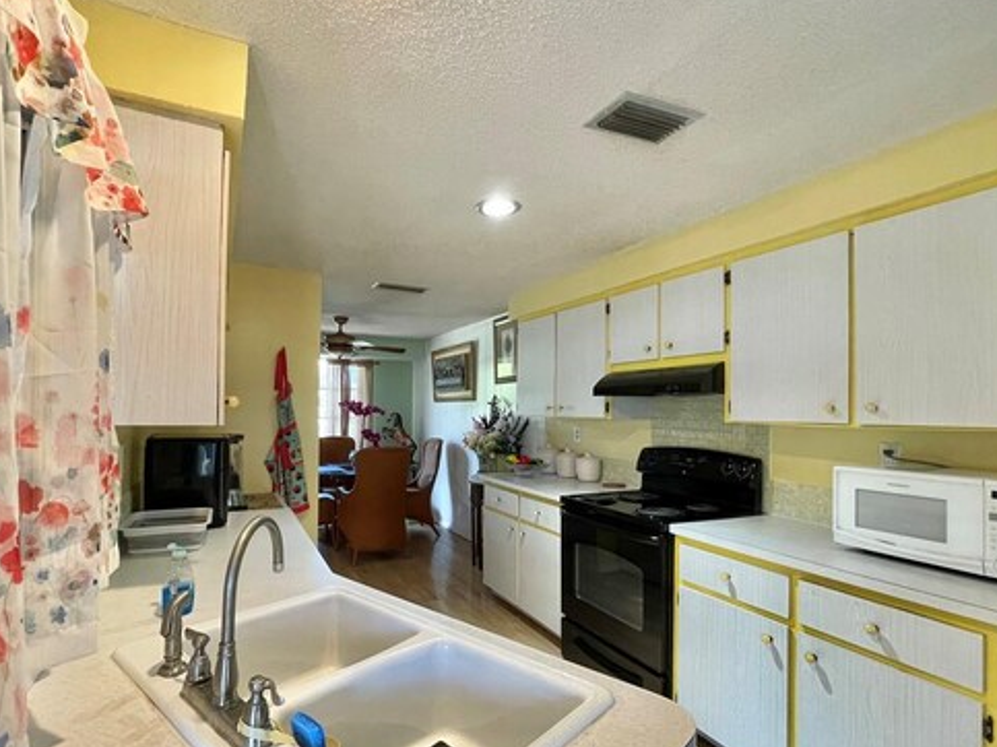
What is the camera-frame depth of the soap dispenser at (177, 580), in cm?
95.6
